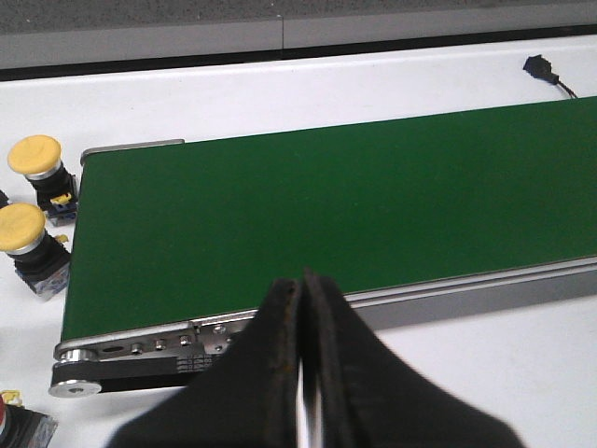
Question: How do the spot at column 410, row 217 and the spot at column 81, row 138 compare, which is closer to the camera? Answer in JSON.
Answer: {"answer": "spot at column 410, row 217"}

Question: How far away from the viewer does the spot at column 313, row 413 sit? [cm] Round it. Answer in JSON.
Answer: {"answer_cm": 10}

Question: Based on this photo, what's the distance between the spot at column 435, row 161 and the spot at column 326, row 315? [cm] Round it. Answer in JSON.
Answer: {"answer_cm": 29}

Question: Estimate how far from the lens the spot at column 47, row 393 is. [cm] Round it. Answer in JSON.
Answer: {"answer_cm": 32}

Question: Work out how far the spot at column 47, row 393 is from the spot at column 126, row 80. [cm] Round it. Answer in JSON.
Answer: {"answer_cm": 33}

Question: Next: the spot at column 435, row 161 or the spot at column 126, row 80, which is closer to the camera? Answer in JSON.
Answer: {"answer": "spot at column 435, row 161"}

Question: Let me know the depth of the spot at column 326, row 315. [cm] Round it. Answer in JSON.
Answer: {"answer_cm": 9}

